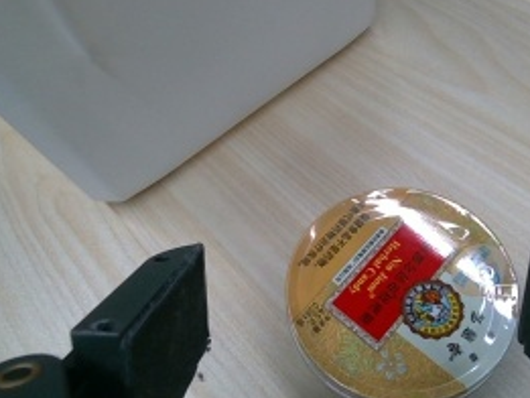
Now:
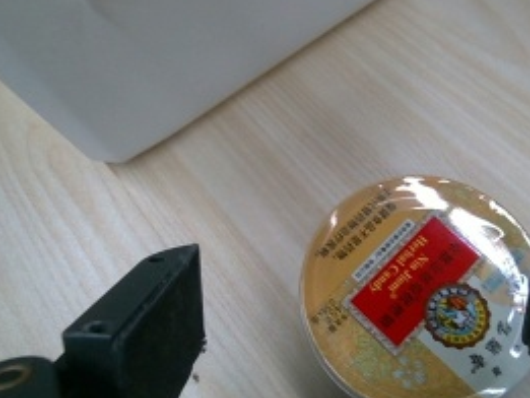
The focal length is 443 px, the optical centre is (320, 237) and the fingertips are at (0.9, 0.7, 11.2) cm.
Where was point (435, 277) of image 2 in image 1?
[409, 276]
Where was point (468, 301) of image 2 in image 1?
[441, 295]
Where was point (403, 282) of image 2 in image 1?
[380, 283]
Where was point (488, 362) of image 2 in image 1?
[464, 349]
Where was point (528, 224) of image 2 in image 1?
[499, 228]
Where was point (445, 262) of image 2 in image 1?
[418, 262]
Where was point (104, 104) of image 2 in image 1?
[104, 145]
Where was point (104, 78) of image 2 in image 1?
[104, 121]
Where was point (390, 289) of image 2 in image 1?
[369, 289]
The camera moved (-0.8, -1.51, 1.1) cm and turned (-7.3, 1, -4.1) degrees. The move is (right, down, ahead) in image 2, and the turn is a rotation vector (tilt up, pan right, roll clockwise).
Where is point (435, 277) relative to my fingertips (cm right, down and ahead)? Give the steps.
Same point in image 1: (409, 276)
Lens distortion: small
Without the rotation = (409, 276) rotated by (7.3, -1, 4.1) degrees = (400, 225)
Disparity in y = 225 - 277 = -52 px
Pixels from centre = 225 - 237 = -12 px
Depth = (focal length × move down - pixels from centre × move ahead) / disparity = (443 × (-1.51) - (-12) × 1.1) / (-52) = (-668.93 - (-13.2)) / (-52) = -655.73 / (-52) = 12.6 cm
Right of the camera = (x - centre x) × depth / focal length = (435 - 320) × 12.6 / 443 = 3.3 cm
Down from the camera = (y - centre y) × depth / focal length = (277 - 237) × 12.6 / 443 = 1.1 cm
Offset = (right, down, depth) - fingertips = (3.3, 1.1, 12.6) - (0.9, 0.7, 11.2) = (2.4, 0.4, 1.4) cm
Between the fingers? maybe
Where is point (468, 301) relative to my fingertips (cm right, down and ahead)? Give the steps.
Same point in image 1: (441, 295)
Lens distortion: small
Without the rotation = (441, 295) rotated by (7.3, -1, 4.1) degrees = (429, 246)
Disparity in y = 246 - 301 = -55 px
Pixels from centre = 246 - 237 = 9 px
Depth = (focal length × move down - pixels from centre × move ahead) / disparity = (443 × (-1.51) - 9 × 1.1) / (-55) = (-668.93 - 9.9) / (-55) = -678.83 / (-55) = 12.3 cm
Right of the camera = (x - centre x) × depth / focal length = (468 - 320) × 12.3 / 443 = 4.1 cm
Down from the camera = (y - centre y) × depth / focal length = (301 - 237) × 12.3 / 443 = 1.8 cm
Offset = (right, down, depth) - fingertips = (4.1, 1.8, 12.3) - (0.9, 0.7, 11.2) = (3.2, 1.1, 1.1) cm
Between the fingers? maybe
